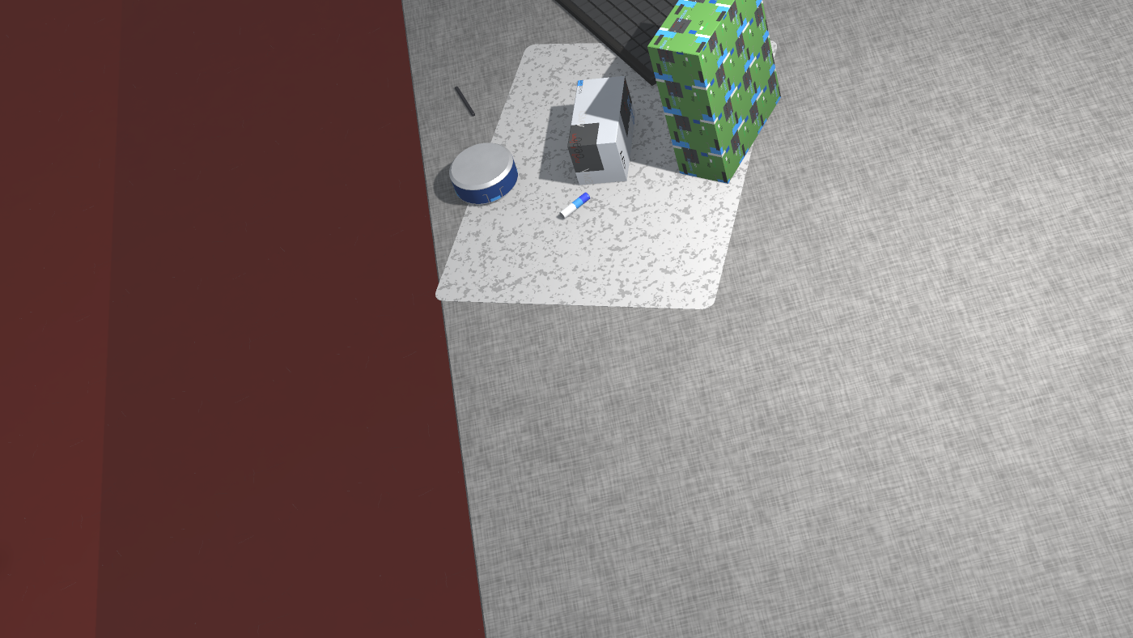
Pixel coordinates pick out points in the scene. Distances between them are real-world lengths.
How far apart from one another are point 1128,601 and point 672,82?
0.81 m

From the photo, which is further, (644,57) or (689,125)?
(644,57)

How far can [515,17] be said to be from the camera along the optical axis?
2.60 metres

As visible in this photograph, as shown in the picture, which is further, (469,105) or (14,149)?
(14,149)

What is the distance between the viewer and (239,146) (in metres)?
4.02

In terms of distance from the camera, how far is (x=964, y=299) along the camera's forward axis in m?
2.07

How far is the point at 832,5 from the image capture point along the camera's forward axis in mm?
2456

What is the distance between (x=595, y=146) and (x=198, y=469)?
4.718 ft

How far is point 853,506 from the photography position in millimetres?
1924

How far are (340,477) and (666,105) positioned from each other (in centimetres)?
134.7

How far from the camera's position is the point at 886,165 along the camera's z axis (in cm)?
223.8

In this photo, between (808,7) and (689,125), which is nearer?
(689,125)

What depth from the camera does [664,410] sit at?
6.781ft

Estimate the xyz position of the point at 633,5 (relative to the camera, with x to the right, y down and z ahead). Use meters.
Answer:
(0.092, -0.433, 2.528)

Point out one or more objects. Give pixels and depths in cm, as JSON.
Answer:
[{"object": "box", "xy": [715, 82], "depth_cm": 218.0}, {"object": "can", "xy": [483, 173], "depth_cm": 234.3}]

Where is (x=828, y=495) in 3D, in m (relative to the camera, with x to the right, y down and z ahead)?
(0.278, 0.187, 1.941)

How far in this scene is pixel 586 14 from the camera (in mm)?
2541

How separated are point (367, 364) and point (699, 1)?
149.4 cm
